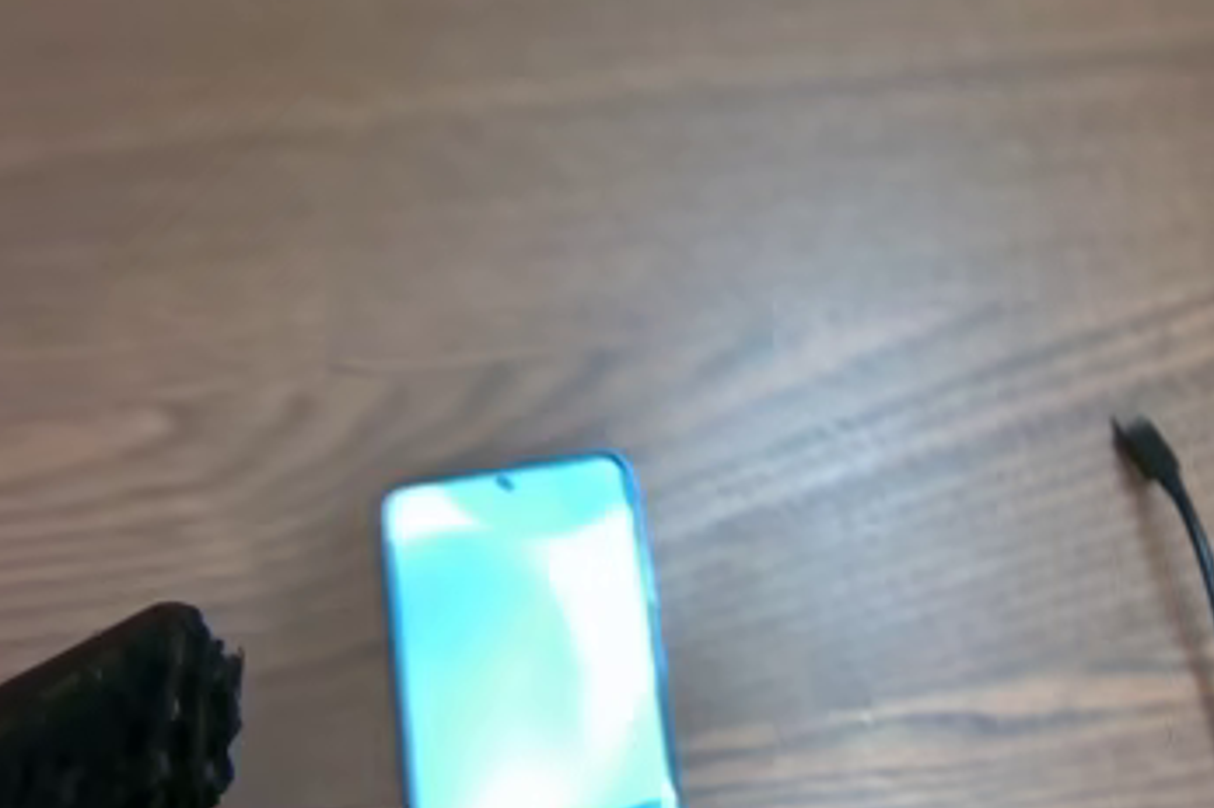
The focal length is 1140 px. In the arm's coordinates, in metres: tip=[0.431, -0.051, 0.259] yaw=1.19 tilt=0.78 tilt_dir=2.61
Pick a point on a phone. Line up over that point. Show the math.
Phone: pixel (519, 585)
Going straight down, the gripper lands at: (645, 637)
Error right in the image ≈ -0.037 m
Error up in the image ≈ 0.015 m
Image right, in the arm's axes = (cos(yaw), sin(yaw)) = (cos(1.19), sin(1.19)) = (0.372, 0.928)
Image up, in the arm's axes = (-sin(yaw), cos(yaw)) = (-0.928, 0.372)
Move = error right * image right + error up * image up = -0.037 * (0.372, 0.928) + 0.015 * (-0.928, 0.372) = (-0.028, -0.029) m
Goal = tip + move = (0.431, -0.051) + (-0.028, -0.029) = (0.403, -0.080) m
Length of the move = sqrt((-0.028)^2 + (-0.029)^2) = 0.040 m
Lined up before the move (within 0.02 m)? 0.040 >= 0.02, so no
